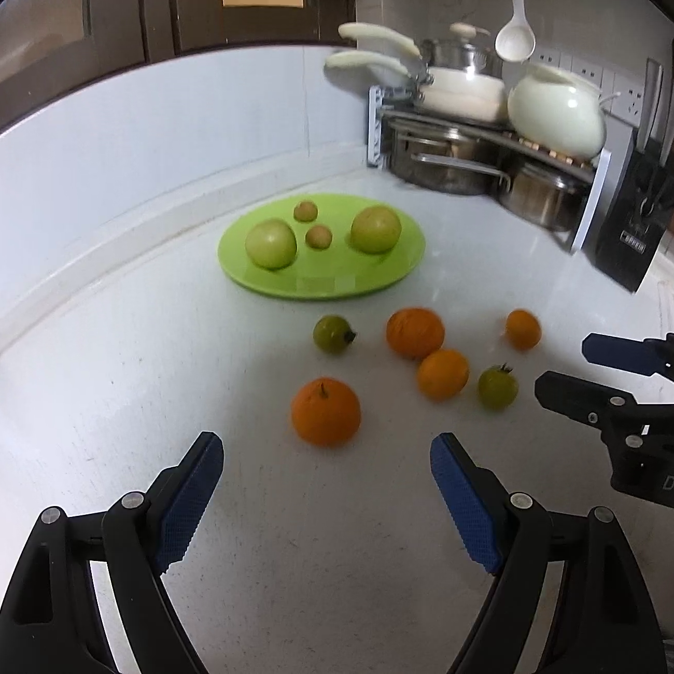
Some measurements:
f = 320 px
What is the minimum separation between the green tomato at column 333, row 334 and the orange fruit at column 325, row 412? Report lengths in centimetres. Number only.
4.6
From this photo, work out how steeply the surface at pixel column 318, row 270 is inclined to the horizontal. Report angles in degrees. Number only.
4
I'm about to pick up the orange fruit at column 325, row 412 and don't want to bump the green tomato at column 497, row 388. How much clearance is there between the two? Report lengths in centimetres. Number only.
8.6
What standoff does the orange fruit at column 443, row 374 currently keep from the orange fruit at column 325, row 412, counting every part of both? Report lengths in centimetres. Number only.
4.7
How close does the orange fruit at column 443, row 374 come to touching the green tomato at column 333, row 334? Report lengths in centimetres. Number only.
5.3
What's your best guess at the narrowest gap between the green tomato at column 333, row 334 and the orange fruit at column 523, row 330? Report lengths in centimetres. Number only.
12.6
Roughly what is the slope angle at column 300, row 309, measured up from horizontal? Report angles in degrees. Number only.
0
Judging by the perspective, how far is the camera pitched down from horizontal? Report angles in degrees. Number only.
47
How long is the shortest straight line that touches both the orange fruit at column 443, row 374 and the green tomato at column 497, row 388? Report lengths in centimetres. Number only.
0.9
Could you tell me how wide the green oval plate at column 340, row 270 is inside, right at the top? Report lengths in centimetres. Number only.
20.0
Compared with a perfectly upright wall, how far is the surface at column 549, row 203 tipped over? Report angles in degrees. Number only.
4
